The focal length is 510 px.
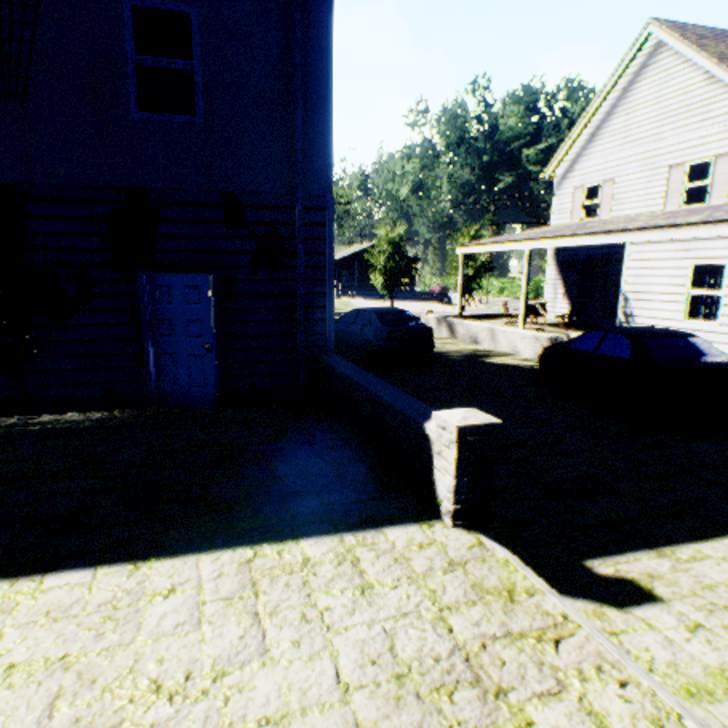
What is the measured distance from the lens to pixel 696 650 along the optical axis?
3.63 m

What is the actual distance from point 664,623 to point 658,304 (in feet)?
41.0

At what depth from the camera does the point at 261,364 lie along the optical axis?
29.2ft

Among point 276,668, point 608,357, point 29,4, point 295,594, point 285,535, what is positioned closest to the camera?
point 276,668

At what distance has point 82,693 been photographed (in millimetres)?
2609

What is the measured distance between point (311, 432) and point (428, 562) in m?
3.52

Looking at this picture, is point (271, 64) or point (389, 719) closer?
point (389, 719)

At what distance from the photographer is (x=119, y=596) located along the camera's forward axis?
11.3ft

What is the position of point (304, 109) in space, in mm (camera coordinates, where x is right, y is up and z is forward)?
(-987, 4087, 8449)

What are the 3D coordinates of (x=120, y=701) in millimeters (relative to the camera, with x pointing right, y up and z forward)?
(-1301, -1803, 2571)

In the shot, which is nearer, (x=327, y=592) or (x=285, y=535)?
(x=327, y=592)

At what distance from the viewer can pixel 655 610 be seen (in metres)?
4.13

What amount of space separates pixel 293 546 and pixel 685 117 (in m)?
21.8

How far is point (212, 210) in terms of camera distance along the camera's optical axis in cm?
822

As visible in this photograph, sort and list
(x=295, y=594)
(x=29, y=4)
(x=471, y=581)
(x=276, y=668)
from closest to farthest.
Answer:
(x=276, y=668) < (x=295, y=594) < (x=471, y=581) < (x=29, y=4)

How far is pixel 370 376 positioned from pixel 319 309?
251 centimetres

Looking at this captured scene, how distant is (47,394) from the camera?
25.8 ft

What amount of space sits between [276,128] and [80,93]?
2.85 meters

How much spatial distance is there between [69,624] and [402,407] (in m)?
3.64

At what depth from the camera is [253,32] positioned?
26.3 ft

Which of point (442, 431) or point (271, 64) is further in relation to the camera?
point (271, 64)

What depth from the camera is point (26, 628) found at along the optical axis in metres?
3.09

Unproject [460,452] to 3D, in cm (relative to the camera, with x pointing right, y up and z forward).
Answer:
(82, -78, 447)
